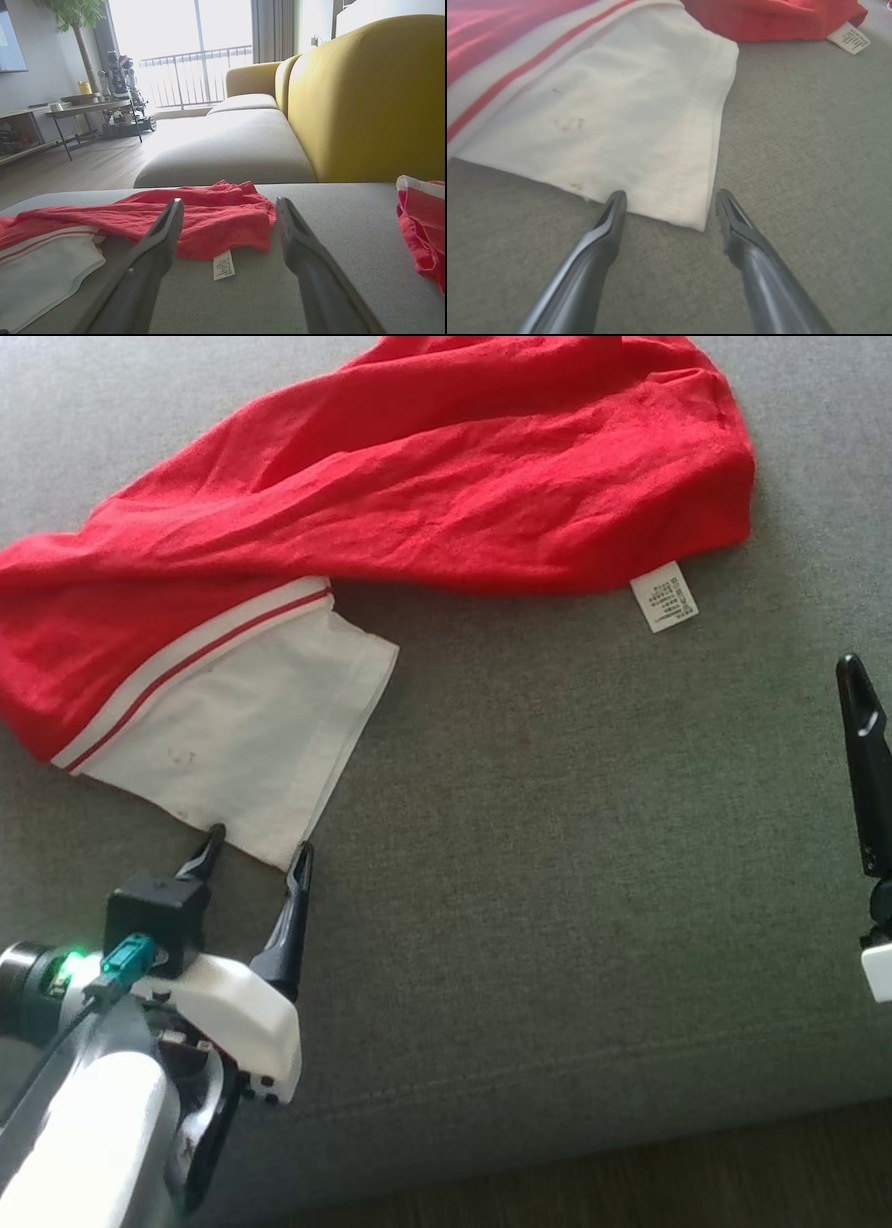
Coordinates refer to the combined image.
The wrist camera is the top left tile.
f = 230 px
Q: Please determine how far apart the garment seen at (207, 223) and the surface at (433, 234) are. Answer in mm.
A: 236
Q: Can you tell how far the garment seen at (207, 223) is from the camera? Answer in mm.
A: 286
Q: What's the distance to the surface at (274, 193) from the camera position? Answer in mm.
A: 436
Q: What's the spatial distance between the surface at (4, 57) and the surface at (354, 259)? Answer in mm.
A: 3325
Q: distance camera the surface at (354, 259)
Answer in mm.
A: 254
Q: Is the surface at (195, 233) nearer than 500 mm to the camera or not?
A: Yep
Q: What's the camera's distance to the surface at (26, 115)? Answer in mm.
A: 2248
